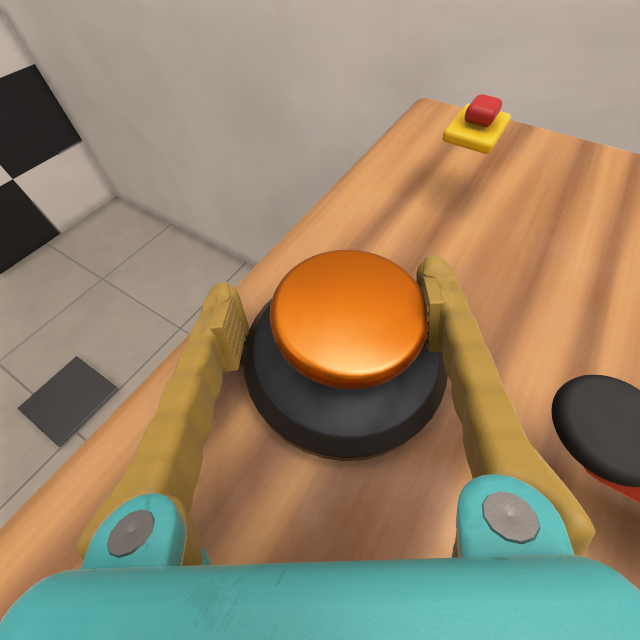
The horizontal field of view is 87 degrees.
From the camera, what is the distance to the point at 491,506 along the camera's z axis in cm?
6.4

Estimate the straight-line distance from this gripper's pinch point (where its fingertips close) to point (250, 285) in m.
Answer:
0.063

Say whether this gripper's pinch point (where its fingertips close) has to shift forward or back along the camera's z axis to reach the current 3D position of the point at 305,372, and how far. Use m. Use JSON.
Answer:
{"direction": "back", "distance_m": 0.044}

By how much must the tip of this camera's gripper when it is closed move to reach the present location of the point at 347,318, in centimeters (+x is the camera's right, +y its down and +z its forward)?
(0.7, 1.0, -3.6)

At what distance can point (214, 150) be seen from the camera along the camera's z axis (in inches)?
35.46

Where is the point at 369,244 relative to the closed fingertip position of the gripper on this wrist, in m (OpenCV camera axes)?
(0.030, -0.042, 0.057)

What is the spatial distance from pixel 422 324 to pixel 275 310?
0.204ft

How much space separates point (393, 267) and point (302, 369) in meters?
0.065

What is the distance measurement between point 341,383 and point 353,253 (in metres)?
0.065

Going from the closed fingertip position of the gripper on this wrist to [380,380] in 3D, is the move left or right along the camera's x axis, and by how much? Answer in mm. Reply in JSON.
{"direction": "right", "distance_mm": 19}

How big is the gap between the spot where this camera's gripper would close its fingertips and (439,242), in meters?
0.106

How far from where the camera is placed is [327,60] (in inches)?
22.36

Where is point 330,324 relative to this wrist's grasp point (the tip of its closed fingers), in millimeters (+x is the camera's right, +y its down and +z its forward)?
(0, 13, -37)

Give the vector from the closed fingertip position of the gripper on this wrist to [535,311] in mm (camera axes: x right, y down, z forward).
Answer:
(126, 6, 25)

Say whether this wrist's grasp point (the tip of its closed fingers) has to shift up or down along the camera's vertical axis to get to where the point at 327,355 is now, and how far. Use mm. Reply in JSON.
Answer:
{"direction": "down", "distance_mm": 25}

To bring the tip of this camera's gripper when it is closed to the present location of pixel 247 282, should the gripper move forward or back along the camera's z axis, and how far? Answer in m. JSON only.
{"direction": "forward", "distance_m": 0.040}

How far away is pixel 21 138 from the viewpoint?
44.51 inches

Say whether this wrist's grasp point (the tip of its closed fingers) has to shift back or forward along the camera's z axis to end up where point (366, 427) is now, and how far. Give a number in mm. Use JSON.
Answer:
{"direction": "back", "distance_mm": 28}

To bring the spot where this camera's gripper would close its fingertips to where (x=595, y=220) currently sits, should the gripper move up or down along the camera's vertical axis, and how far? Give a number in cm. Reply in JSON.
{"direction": "up", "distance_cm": 6.1}

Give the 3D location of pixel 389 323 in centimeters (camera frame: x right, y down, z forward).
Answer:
(2.9, 0.1, 13.9)
